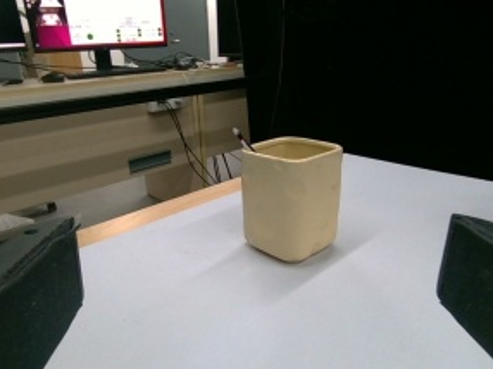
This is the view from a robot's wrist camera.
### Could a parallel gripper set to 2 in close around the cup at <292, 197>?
no

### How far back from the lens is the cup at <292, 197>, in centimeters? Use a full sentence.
The camera is separated from the cup at <292, 197> by 34.2 cm.

